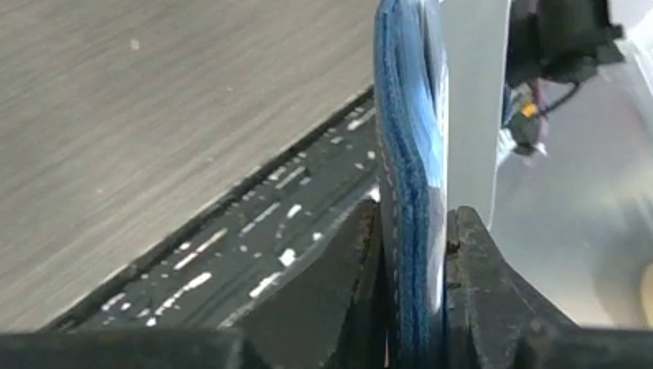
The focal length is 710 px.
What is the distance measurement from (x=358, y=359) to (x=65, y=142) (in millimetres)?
391

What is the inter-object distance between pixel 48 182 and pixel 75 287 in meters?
0.06

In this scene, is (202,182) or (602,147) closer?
(202,182)

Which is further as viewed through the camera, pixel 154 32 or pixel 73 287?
pixel 154 32

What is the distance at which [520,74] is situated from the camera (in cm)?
64.3

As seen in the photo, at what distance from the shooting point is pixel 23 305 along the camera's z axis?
42.3cm

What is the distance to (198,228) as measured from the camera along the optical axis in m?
0.49

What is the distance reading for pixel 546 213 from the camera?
2.332 ft

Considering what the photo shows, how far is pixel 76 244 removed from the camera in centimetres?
44.3

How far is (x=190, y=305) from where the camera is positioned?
1.567 ft

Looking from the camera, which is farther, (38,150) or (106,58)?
(106,58)

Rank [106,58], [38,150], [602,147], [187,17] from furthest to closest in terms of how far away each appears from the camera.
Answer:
[602,147], [187,17], [106,58], [38,150]

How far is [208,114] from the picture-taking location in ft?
1.65

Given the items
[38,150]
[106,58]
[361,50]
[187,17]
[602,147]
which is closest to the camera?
[38,150]

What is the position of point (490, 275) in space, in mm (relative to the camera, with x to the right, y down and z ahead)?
(23, 13, 98)

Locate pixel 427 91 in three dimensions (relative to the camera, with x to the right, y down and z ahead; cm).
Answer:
(1.4, -1.3, 9.9)

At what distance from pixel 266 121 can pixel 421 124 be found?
0.44m

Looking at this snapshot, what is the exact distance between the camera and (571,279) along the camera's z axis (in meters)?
0.72

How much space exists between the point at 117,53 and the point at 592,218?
528 mm

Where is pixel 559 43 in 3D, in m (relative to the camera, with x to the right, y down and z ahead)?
(0.197, -0.118, 0.574)

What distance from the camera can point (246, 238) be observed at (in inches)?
19.97

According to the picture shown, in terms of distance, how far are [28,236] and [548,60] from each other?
419 millimetres

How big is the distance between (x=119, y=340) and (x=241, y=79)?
49.3 centimetres
